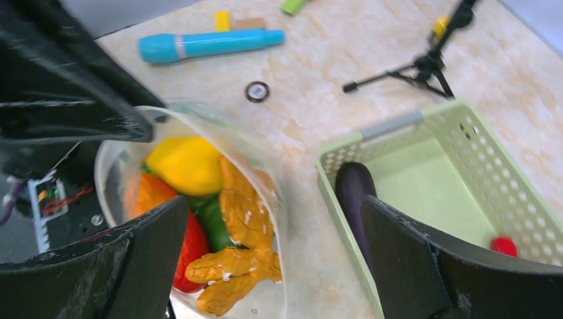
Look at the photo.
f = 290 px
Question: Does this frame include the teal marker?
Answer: Yes

